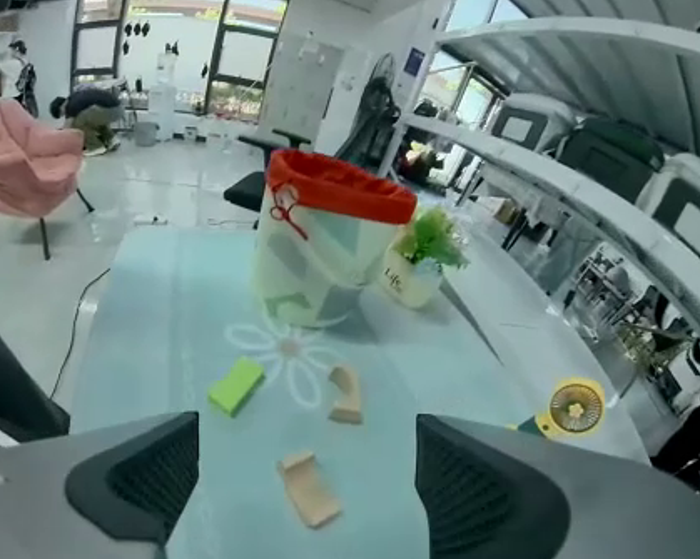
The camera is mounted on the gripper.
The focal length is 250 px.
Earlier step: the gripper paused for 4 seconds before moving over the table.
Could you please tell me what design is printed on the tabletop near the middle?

It has a pale flower outline with looping petals.

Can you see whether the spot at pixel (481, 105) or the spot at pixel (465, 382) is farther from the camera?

spot at pixel (481, 105)

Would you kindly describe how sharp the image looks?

Somewhat soft and slightly blurry.

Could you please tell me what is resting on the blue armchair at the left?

The armchair at the left is actually pink, and nothing appears to be resting on it.

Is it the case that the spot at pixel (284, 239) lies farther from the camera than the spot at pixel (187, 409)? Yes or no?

yes

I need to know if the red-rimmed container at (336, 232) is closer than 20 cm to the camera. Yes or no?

no

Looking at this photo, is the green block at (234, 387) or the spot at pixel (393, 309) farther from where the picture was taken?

spot at pixel (393, 309)

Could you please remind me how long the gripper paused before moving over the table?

The gripper paused for 4 seconds.

